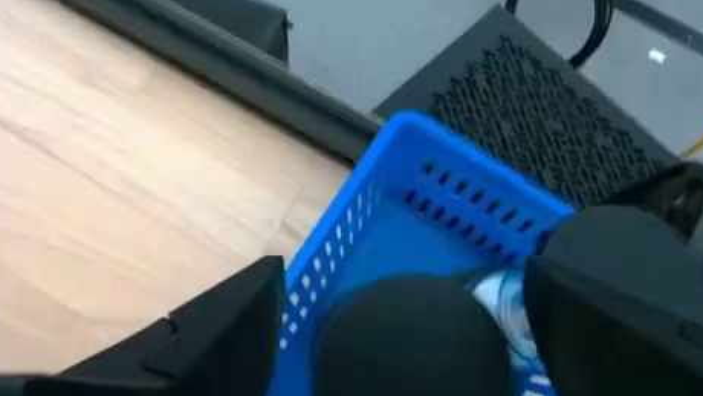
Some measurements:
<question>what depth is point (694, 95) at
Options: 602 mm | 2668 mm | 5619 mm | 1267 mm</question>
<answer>1267 mm</answer>
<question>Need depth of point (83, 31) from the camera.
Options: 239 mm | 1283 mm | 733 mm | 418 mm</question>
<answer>239 mm</answer>
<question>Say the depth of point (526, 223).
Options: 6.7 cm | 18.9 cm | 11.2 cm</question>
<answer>18.9 cm</answer>
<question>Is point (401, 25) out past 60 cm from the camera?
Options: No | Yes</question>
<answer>Yes</answer>
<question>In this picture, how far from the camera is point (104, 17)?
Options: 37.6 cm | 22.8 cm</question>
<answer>22.8 cm</answer>
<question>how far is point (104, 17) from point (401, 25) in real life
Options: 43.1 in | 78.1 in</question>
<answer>43.1 in</answer>
